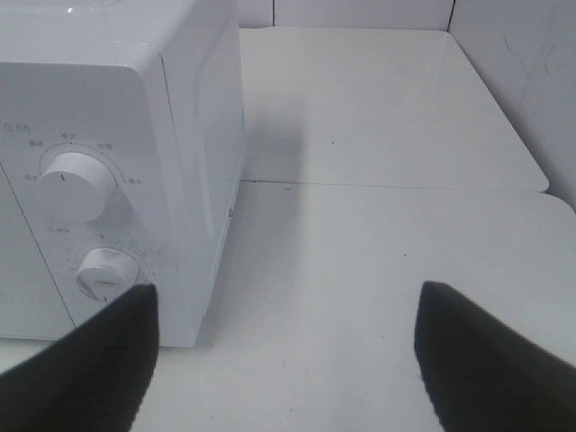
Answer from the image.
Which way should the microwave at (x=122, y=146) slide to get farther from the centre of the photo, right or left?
Left
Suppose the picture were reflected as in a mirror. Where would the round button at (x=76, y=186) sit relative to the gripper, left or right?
Right
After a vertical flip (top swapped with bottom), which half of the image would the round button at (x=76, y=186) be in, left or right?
Left
